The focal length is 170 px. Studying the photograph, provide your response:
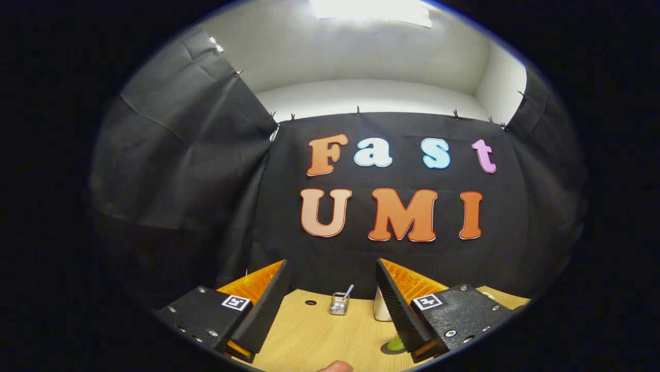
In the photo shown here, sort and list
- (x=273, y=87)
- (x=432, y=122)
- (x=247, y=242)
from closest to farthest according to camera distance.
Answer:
(x=247, y=242)
(x=432, y=122)
(x=273, y=87)

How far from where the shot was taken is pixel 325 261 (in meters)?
0.799

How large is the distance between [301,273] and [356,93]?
1.993m

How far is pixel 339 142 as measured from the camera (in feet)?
3.503

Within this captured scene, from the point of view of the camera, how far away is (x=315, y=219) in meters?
0.885

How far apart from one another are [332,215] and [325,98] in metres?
1.547

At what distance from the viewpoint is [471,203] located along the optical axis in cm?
71.7

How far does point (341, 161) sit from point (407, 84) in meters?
1.753

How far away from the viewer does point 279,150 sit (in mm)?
1136

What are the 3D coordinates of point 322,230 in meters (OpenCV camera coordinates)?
(-0.064, 0.221, 0.854)

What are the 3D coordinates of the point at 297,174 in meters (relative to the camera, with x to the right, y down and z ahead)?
(-0.231, -0.131, 1.027)

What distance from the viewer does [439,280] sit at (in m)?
0.619

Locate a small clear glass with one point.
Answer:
(339, 303)

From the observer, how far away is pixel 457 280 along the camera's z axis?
0.585 m

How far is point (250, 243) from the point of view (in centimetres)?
86.4

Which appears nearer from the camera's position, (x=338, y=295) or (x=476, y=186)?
(x=338, y=295)

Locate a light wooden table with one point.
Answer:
[310, 336]

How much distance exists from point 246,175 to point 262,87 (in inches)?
79.96

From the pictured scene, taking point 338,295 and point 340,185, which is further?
point 340,185
